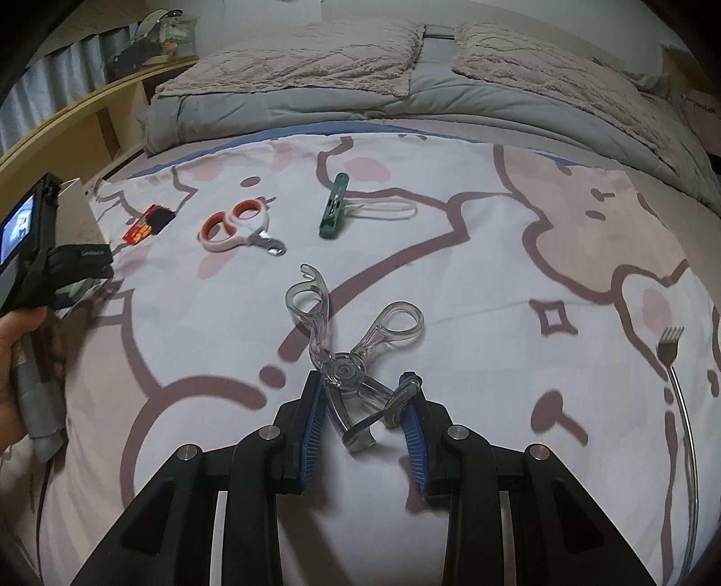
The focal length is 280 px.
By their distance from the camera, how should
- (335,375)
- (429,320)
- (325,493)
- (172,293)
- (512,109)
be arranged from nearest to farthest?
(325,493), (335,375), (429,320), (172,293), (512,109)

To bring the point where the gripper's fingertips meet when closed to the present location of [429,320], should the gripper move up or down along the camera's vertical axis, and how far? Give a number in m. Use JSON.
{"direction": "up", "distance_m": 0.031}

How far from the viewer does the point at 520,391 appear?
102mm

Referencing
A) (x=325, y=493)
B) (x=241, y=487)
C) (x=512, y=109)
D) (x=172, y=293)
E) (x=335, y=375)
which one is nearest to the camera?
(x=241, y=487)

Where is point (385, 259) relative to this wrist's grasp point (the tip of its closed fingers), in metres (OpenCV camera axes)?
(0.012, -0.066, 0.032)

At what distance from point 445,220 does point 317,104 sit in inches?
19.14

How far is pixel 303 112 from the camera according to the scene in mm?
474

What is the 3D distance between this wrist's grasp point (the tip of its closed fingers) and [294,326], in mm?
46

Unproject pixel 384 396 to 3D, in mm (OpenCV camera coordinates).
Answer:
(9, 34, 106)

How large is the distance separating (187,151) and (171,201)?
0.369m

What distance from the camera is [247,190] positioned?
9.55 inches

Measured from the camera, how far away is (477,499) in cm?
5.0

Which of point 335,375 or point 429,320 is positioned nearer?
point 335,375

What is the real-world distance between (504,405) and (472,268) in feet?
0.271

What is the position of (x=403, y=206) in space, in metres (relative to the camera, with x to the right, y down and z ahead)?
(0.030, -0.078, 0.197)

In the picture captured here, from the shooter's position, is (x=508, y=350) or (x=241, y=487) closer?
(x=241, y=487)

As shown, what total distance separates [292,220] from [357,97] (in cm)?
44.6

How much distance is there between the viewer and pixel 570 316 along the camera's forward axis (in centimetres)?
12.3

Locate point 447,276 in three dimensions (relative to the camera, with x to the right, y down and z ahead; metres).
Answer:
(0.047, -0.018, 0.149)

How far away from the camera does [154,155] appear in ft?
1.707

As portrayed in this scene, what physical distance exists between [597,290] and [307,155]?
0.282 meters

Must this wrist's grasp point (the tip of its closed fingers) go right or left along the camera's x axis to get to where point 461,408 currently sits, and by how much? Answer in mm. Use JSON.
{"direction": "right", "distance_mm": 38}

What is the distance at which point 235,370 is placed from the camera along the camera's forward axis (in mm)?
120

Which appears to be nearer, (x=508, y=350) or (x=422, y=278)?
(x=508, y=350)

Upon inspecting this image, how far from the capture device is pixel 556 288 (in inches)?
5.40

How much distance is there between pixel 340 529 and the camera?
0.075 metres
